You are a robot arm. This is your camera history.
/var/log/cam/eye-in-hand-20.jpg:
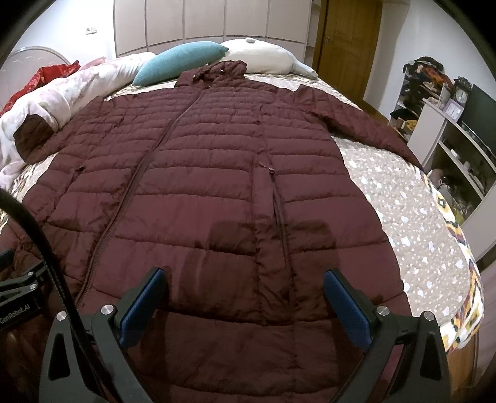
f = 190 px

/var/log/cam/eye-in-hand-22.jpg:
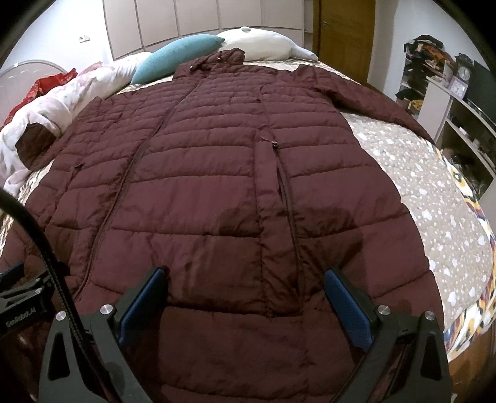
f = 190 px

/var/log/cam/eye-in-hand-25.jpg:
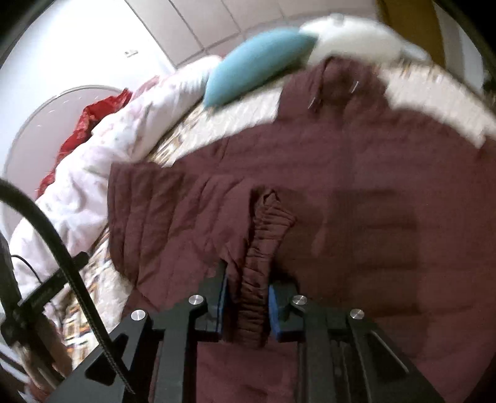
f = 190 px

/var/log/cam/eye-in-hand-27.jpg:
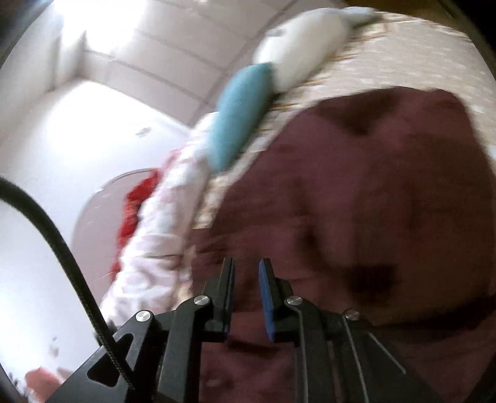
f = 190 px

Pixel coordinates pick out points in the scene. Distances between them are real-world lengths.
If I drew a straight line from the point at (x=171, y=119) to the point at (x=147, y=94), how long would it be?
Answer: It's about 18.4 in.
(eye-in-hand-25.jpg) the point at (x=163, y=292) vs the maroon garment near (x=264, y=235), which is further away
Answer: My answer is the point at (x=163, y=292).
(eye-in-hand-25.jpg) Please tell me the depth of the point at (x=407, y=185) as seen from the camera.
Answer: I'd say 5.4 in.
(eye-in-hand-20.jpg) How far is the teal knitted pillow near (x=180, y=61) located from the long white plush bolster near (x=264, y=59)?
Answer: 14.3 in
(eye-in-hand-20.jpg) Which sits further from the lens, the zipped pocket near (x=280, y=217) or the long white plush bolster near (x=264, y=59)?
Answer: The long white plush bolster, it's more distant.
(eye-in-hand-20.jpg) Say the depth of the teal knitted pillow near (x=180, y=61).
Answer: The depth is 22.7 in.
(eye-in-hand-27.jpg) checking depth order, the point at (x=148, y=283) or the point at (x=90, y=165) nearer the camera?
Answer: The point at (x=148, y=283), I think.
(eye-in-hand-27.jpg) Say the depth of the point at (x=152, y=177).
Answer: Its depth is about 47.7 in.
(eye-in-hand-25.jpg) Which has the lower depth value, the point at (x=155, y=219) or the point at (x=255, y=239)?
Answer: The closer one is the point at (x=255, y=239).
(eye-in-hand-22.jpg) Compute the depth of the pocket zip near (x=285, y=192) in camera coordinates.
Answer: Around 5.2 in.
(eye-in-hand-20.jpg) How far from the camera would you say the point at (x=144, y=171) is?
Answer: Depth: 7.5 in.
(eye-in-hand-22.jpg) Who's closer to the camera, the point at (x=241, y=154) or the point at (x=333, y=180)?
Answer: The point at (x=333, y=180) is the nearer one.
